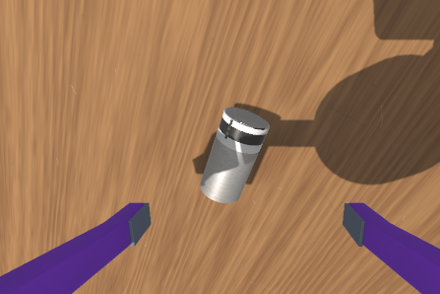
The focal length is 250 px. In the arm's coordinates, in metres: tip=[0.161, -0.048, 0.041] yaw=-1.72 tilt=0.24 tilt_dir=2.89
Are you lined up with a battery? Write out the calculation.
Battery: at (234, 154)
Spot straight below the gripper: (248, 166)
Gap right in the picture ~ -0.007 m
Gap up in the picture ~ 0.022 m
Picture right, in the arm's axes = (cos(yaw), sin(yaw)) = (cos(-1.72), sin(-1.72)) = (-0.149, -0.989)
Picture up, in the arm's axes = (-sin(yaw), cos(yaw)) = (0.989, -0.149)
Move = gap right * picture right + gap up * picture up = -0.007 * (-0.149, -0.989) + 0.022 * (0.989, -0.149) = (0.023, 0.004) m
Target = tip + move = (0.161, -0.048) + (0.023, 0.004) = (0.184, -0.044) m
Length of the move = sqrt(0.023**2 + 0.004**2) = 0.023 m
Lined up (within 0.02 m)? 0.023 >= 0.02, so no
